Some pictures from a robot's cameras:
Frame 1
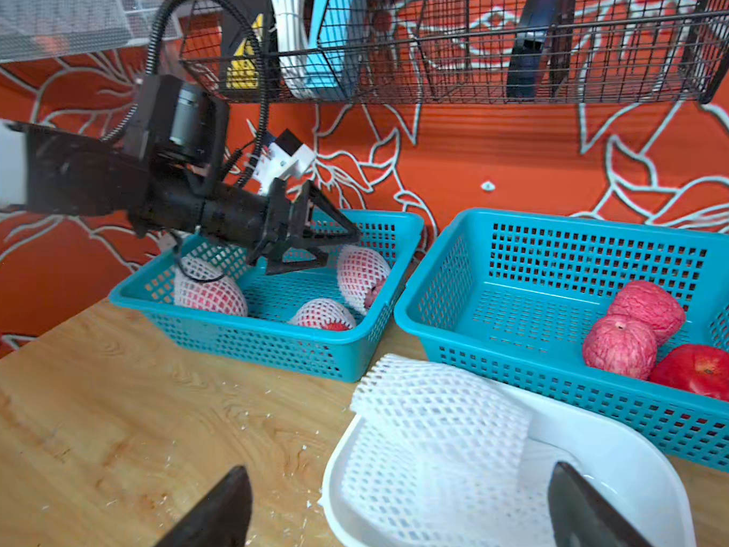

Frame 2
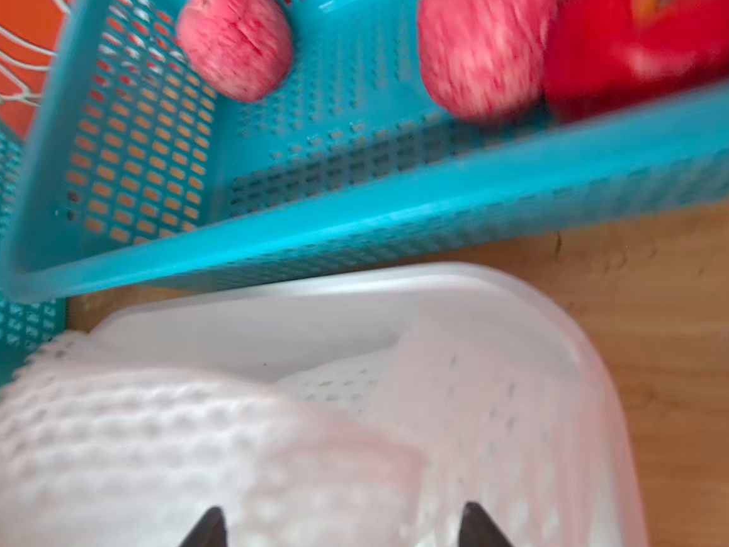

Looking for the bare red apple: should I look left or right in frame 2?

Left.

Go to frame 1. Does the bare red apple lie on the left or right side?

Right.

